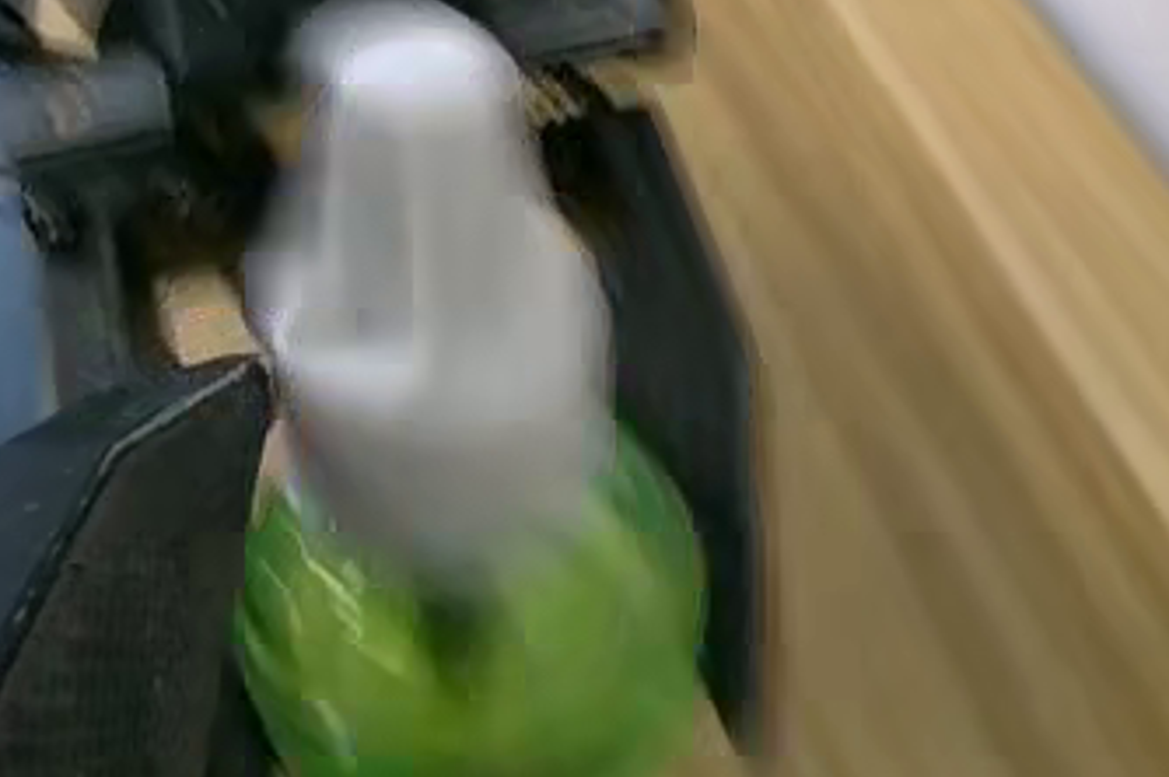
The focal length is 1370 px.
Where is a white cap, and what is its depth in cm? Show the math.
Location: (421, 288)
Edges: (257, 331), (574, 244)
Apparent size = sqrt((574 - 257)^2 + (331 - 244)^2) = 329 px
True size ≈ 2.9 cm
Depth = focal length * true size / apparent size = 1370 * 2.9 / 329 = 12.1 cm
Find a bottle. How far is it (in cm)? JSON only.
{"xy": [477, 582], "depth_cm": 12.0}
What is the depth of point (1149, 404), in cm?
34.0
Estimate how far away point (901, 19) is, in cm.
43.6
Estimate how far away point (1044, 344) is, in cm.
35.5
